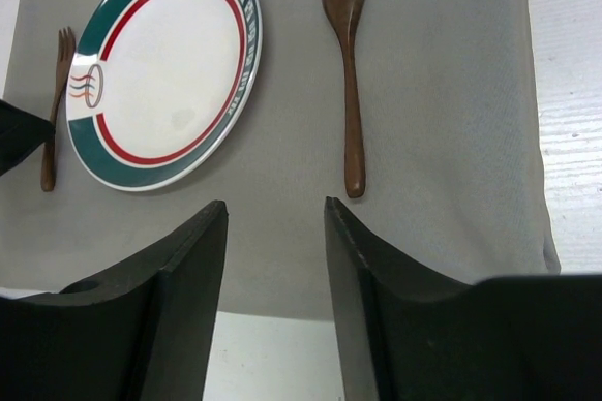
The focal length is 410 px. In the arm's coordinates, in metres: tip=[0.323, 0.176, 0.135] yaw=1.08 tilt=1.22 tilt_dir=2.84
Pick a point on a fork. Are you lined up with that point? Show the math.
Fork: pixel (56, 102)
Spot straight below the gripper: (360, 233)
Gap right in the image: about -0.291 m
Gap up in the image: about 0.140 m
Image right, in the arm's axes = (cos(yaw), sin(yaw)) = (cos(1.08), sin(1.08)) = (0.471, 0.882)
Image up, in the arm's axes = (-sin(yaw), cos(yaw)) = (-0.882, 0.471)
Move = gap right * image right + gap up * image up = -0.291 * (0.471, 0.882) + 0.140 * (-0.882, 0.471) = (-0.261, -0.191) m
Goal = tip + move = (0.323, 0.176) + (-0.261, -0.191) = (0.062, -0.015) m
Length of the move = sqrt((-0.261)^2 + (-0.191)^2) = 0.323 m
Lined up (within 0.02 m)? 0.323 >= 0.02, so no
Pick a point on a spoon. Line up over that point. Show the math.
Spoon: pixel (349, 60)
Spot straight below the gripper: (360, 233)
Gap right in the image: about 0.003 m
Gap up in the image: about 0.103 m
Image right, in the arm's axes = (cos(yaw), sin(yaw)) = (cos(1.08), sin(1.08)) = (0.471, 0.882)
Image up, in the arm's axes = (-sin(yaw), cos(yaw)) = (-0.882, 0.471)
Move = gap right * image right + gap up * image up = 0.003 * (0.471, 0.882) + 0.103 * (-0.882, 0.471) = (-0.089, 0.051) m
Goal = tip + move = (0.323, 0.176) + (-0.089, 0.051) = (0.234, 0.227) m
Length of the move = sqrt((-0.089)^2 + 0.051^2) = 0.103 m
Lined up before the move (within 0.02 m)? 0.103 >= 0.02, so no
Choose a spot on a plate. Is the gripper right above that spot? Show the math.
Plate: pixel (164, 65)
Spot straight below the gripper: (360, 233)
Gap right in the image: about -0.154 m
Gap up in the image: about 0.143 m
Image right, in the arm's axes = (cos(yaw), sin(yaw)) = (cos(1.08), sin(1.08)) = (0.471, 0.882)
Image up, in the arm's axes = (-sin(yaw), cos(yaw)) = (-0.882, 0.471)
Move = gap right * image right + gap up * image up = -0.154 * (0.471, 0.882) + 0.143 * (-0.882, 0.471) = (-0.199, -0.068) m
Goal = tip + move = (0.323, 0.176) + (-0.199, -0.068) = (0.124, 0.108) m
Length of the move = sqrt((-0.199)^2 + (-0.068)^2) = 0.210 m
Lined up (within 0.02 m)? 0.210 >= 0.02, so no
